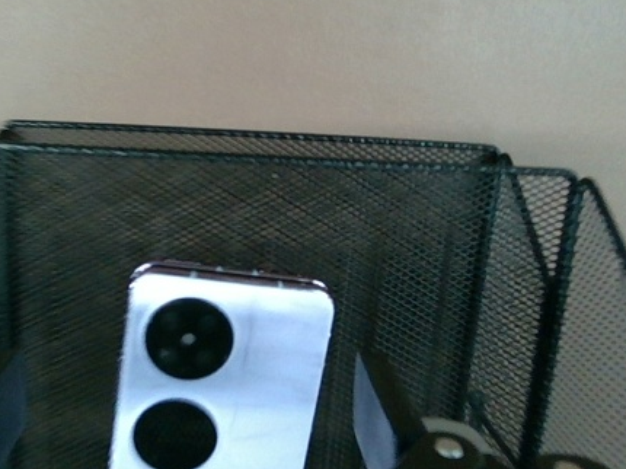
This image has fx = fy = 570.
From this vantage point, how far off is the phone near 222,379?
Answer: approximately 0.203m
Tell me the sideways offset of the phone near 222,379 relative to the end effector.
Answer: right by 0.007m
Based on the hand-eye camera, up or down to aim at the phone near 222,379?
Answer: down
